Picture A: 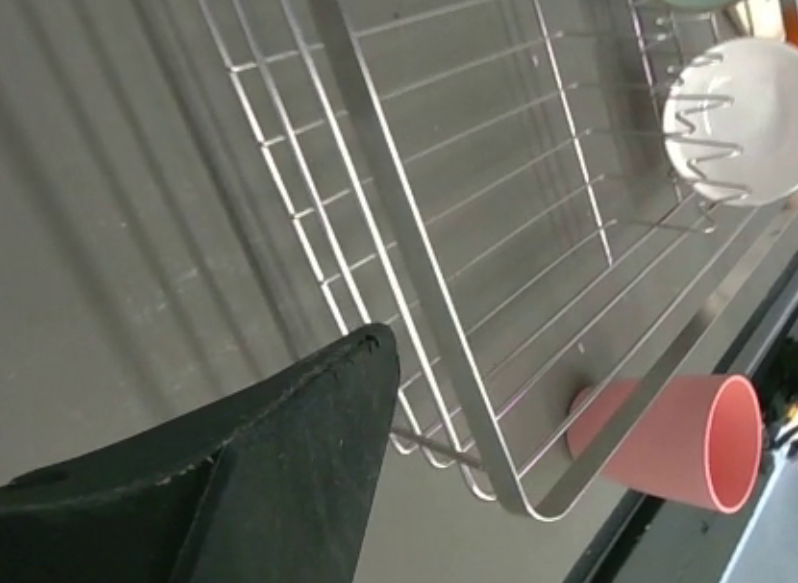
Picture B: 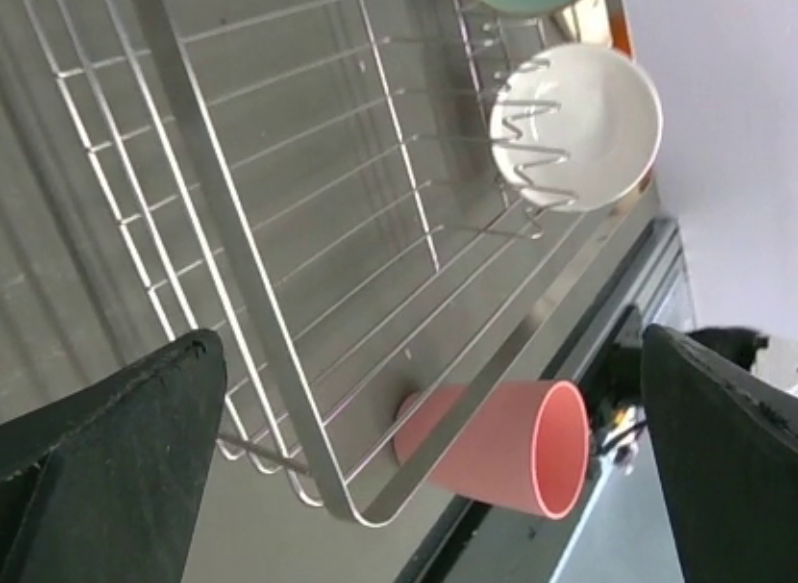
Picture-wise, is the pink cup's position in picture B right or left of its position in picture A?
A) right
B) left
B)
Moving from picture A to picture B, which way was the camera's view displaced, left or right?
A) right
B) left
A)
